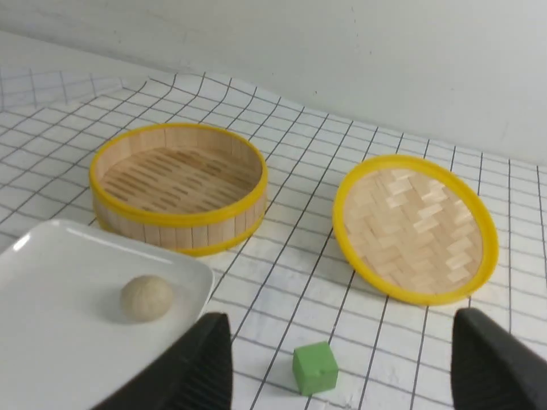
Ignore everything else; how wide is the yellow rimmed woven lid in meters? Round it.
0.22 m
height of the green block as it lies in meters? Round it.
0.04 m
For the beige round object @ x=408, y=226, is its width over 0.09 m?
yep
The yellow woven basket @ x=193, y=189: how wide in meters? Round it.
0.22 m
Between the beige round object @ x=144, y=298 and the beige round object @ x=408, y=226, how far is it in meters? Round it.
0.34 m
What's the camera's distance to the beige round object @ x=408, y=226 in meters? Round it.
0.68 m
